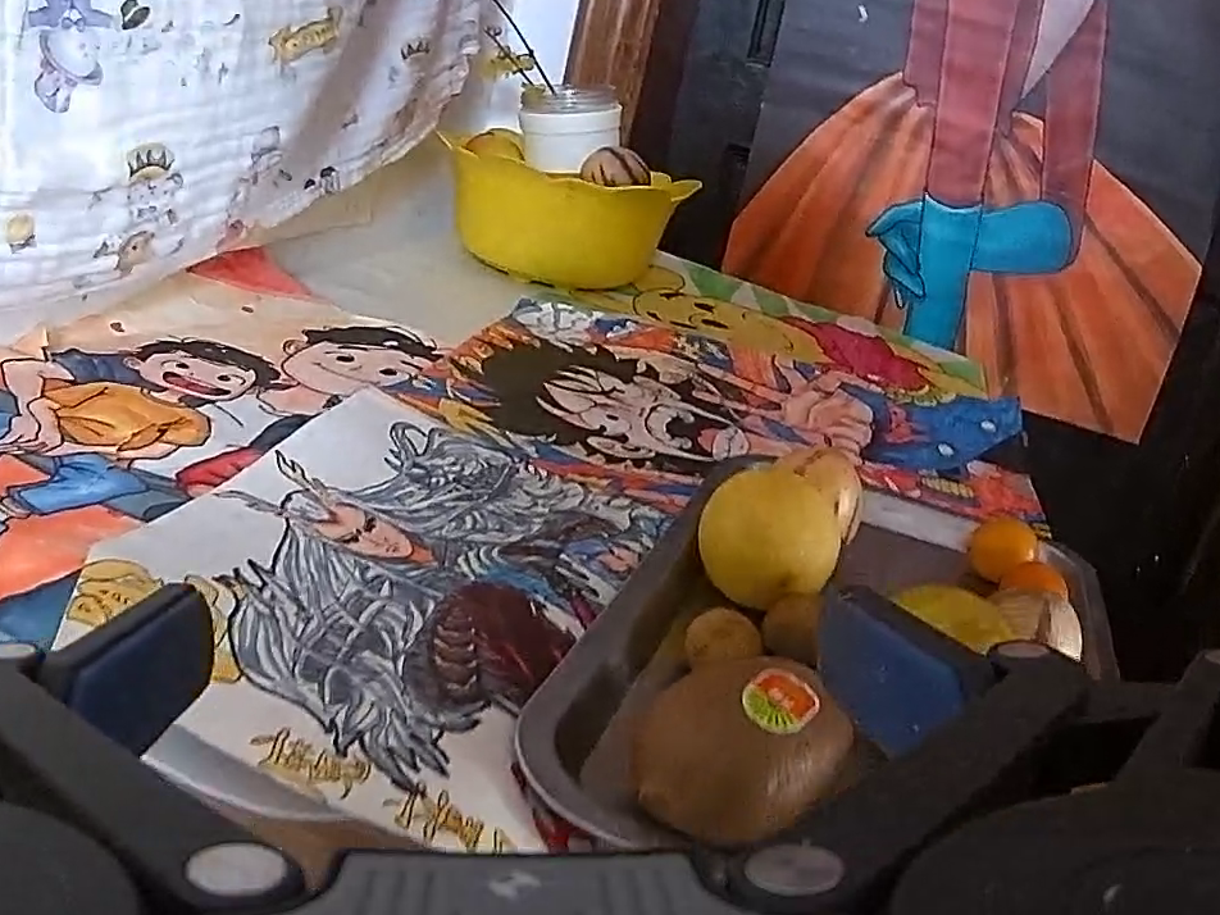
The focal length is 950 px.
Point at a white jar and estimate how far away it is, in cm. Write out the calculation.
Pixel: (568, 123)
Edge pixels: (520, 130), (619, 130)
Size in pixels = 619 - 520 = 99 px
True size ≈ 7.8 cm
Depth = focal length * true size / size in pixels = 950 * 7.8 / 99 = 74.8 cm
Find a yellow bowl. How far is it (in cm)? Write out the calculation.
Pixel: (546, 228)
Edge pixels: (454, 202), (661, 239)
Size in pixels = sqrt((661 - 454)^2 + (239 - 202)^2) = 210 px
True size ≈ 16.8 cm
Depth = focal length * true size / size in pixels = 950 * 16.8 / 210 = 76.0 cm
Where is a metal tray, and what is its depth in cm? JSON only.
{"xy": [574, 725], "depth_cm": 26.0}
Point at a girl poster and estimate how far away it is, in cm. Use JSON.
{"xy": [1009, 83], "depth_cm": 96.3}
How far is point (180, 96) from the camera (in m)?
0.424
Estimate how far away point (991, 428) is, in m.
0.589
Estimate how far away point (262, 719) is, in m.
0.230
